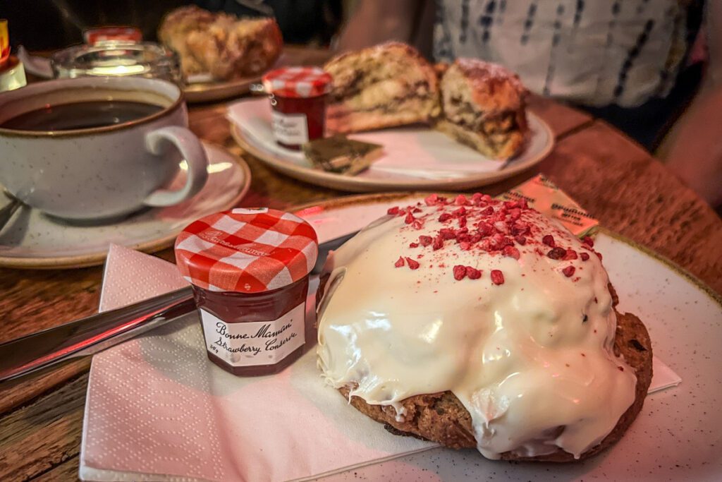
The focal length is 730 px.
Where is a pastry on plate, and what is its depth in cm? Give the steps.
Location: (481, 332)
Edges: (323, 274), (646, 390)
Size in the image = √((646 − 323)² + (390 − 274)²) = 343 px
Physical size ≈ 10.5 cm
Depth = focal length × physical size / size in the image = 730 × 10.5 / 343 = 22.3 cm
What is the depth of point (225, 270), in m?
0.223
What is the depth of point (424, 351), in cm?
21.7
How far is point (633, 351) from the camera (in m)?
0.235
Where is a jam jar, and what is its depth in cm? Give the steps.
Location: (249, 285)
Edges: (240, 209), (261, 373)
Size in the image = √((261 − 240)² + (373 − 209)²) = 165 px
Physical size ≈ 5.4 cm
Depth = focal length × physical size / size in the image = 730 × 5.4 / 165 = 23.9 cm
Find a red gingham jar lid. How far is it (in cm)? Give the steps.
Location: (246, 250)
Edges: (175, 255), (317, 246)
Size in the image = √((317 − 175)² + (255 − 246)²) = 142 px
Physical size ≈ 4.6 cm
Depth = focal length × physical size / size in the image = 730 × 4.6 / 142 = 23.6 cm
